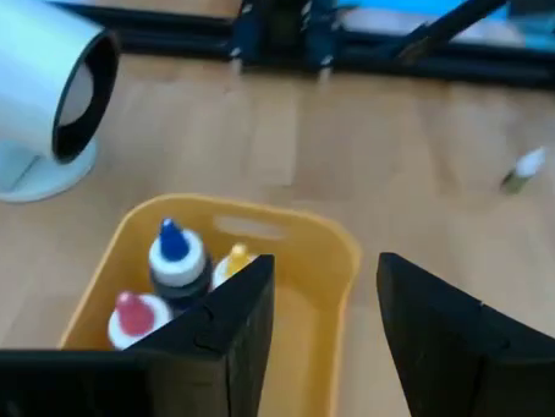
**Question:** In the unaltered camera image, is the large white cylinder at <10, 89> to the left or right of the gripper? Format: JSON
**Answer:** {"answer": "left"}

**Question:** Would the large white cylinder at <10, 89> appear on the left or right if this photo were shown mirrored? Format: JSON
**Answer:** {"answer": "right"}

